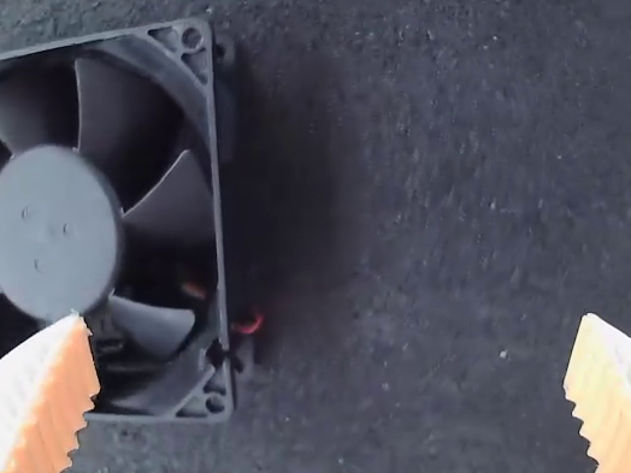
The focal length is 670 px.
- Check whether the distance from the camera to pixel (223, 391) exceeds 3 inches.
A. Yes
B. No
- A
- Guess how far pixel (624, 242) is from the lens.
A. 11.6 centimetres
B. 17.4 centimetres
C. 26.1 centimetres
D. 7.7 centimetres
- B
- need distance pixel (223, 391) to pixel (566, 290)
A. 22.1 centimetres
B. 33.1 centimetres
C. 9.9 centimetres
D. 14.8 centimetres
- C
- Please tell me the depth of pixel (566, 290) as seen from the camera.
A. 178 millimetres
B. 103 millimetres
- A
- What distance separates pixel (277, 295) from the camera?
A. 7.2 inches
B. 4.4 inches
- A
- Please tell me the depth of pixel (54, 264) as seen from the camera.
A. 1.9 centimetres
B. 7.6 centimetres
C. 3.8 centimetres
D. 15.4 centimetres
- D
